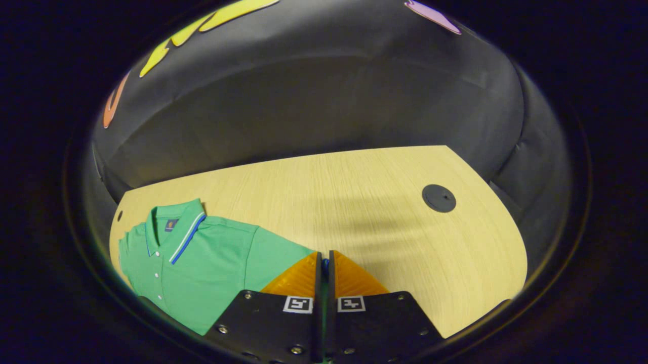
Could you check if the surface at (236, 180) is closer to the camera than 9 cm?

No.

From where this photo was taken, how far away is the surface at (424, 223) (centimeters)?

15.2 cm.

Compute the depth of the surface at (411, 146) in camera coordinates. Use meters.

0.270 m.

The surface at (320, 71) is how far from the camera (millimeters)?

172 mm.

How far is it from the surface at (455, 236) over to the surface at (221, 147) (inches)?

15.0 in.

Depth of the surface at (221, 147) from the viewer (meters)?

0.243 m.

